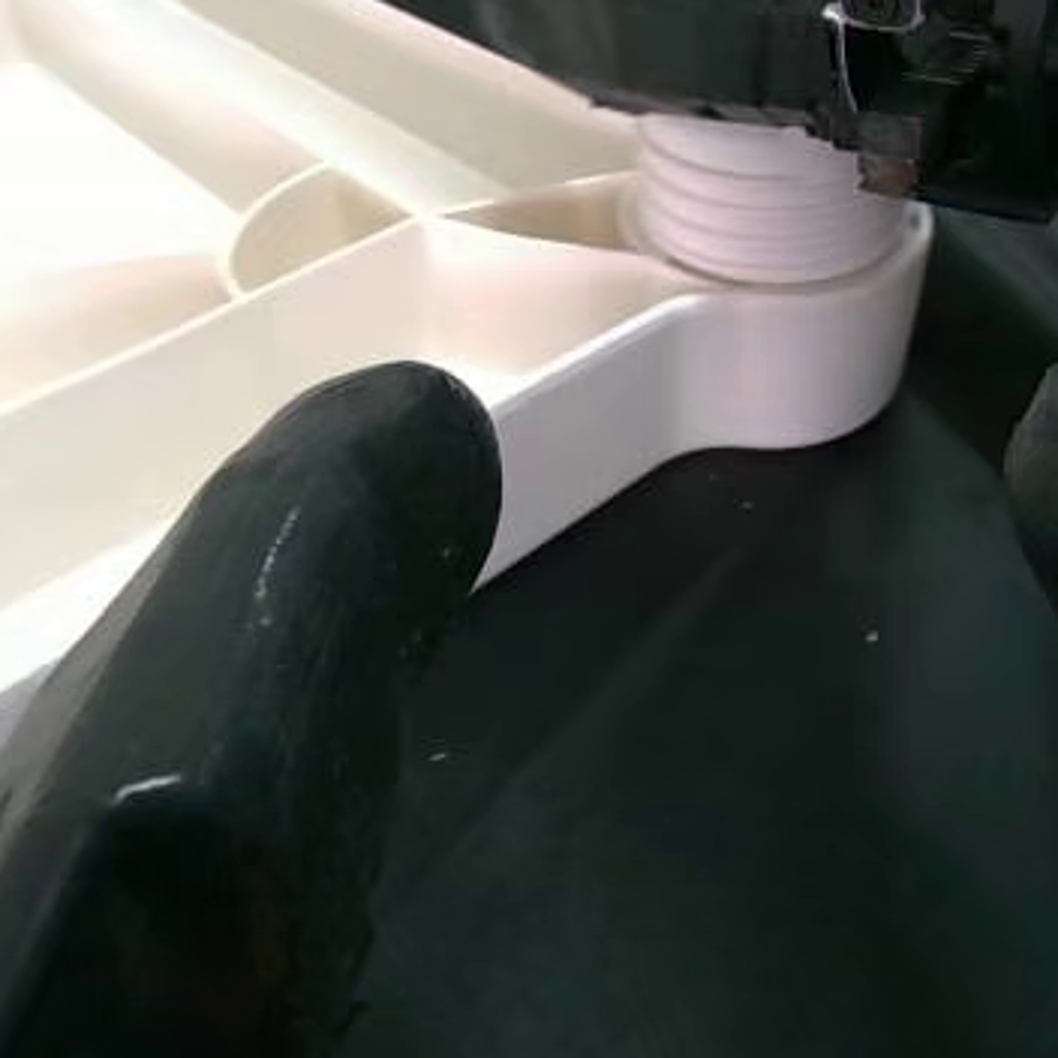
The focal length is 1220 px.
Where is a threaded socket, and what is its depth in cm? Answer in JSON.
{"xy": [773, 217], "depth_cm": 19.3}
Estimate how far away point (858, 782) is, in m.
0.177
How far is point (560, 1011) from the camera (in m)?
0.151
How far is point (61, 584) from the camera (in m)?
0.185
